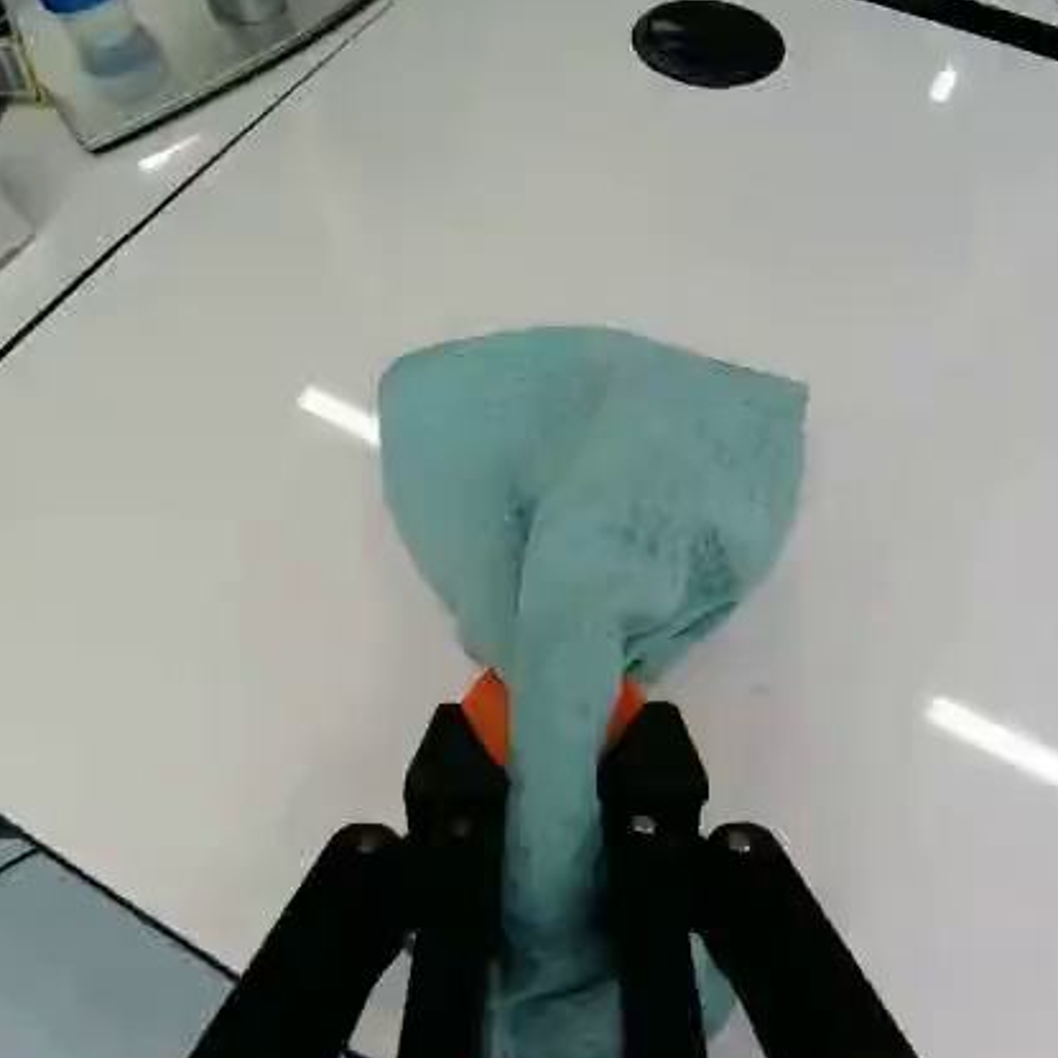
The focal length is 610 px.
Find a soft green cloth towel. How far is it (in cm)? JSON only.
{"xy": [590, 483], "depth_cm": 16.8}
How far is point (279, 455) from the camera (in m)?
0.24
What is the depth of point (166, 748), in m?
0.20
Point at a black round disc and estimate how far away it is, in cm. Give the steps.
Location: (715, 44)
Endpoints: (633, 44), (783, 44)
Span in the image = 783 - 633 = 150 px
True span: about 8.8 cm
Depth = focal length * true span / span in the image = 610 * 8.8 / 150 = 35.8 cm
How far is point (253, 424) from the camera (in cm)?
25.0
